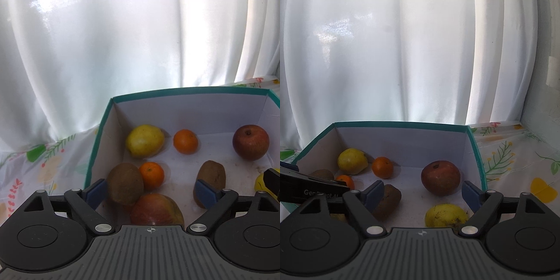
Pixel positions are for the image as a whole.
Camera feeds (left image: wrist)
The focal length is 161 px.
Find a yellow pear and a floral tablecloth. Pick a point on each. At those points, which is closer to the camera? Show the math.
Yellow pear: pixel (144, 141), depth ≈ 25.6 cm
Floral tablecloth: pixel (31, 172), depth ≈ 30.1 cm
Compare the depths: 25.6 < 30.1
Closer to the camera: yellow pear
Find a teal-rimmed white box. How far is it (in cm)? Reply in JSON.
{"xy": [193, 90], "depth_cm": 23.7}
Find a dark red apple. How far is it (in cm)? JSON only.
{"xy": [251, 142], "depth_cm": 22.4}
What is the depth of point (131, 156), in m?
0.288
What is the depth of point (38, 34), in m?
0.166
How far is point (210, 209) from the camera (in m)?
0.074
